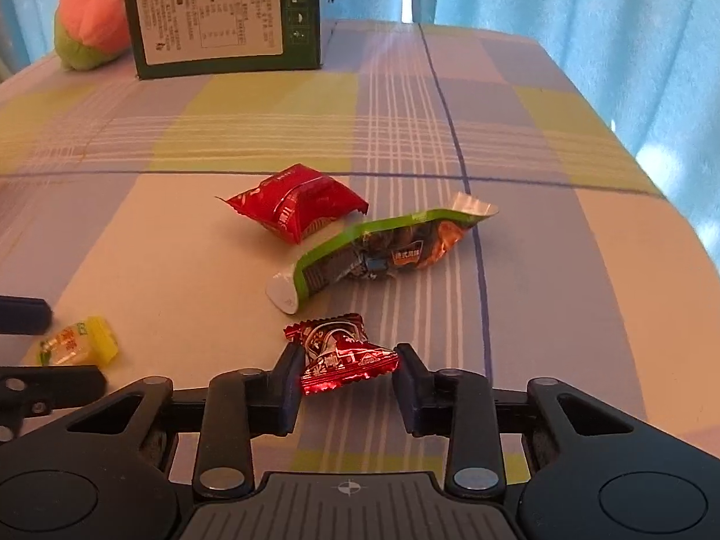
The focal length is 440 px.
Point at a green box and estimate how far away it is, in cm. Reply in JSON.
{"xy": [228, 14], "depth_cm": 36.5}
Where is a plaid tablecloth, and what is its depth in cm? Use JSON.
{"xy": [552, 196], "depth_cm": 25.8}
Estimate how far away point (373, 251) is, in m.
0.191
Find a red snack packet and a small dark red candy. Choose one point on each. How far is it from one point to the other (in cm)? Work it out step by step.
Red snack packet: pixel (297, 206), depth ≈ 20.9 cm
Small dark red candy: pixel (343, 353), depth ≈ 13.8 cm
Gap across the image ≈ 5.9 cm
Depth gap = 20.9 - 13.8 = 7.1 cm
Distance = sqrt(gap across the image^2 + depth gap^2) = sqrt(5.9^2 + 7.1^2) = 9.2 cm
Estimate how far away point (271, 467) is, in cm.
14.4
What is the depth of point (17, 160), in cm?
30.7
